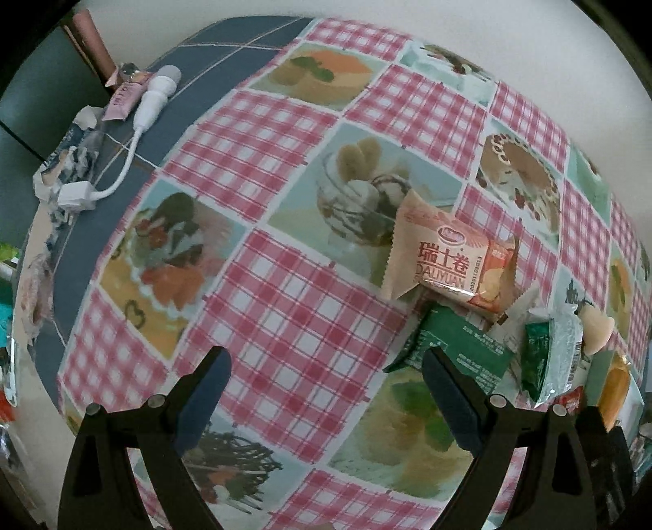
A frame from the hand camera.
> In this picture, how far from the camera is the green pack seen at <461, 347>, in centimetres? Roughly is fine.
About 13 centimetres.
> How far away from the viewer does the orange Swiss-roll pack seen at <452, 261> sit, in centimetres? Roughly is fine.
Roughly 13 centimetres.
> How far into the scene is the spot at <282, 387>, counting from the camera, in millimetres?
It's roughly 150 millimetres from the lens.
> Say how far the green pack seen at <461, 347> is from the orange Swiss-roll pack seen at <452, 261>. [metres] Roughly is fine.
They're about 0.05 metres apart.
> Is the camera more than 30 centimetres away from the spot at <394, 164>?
No.
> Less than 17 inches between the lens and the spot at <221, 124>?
Yes.
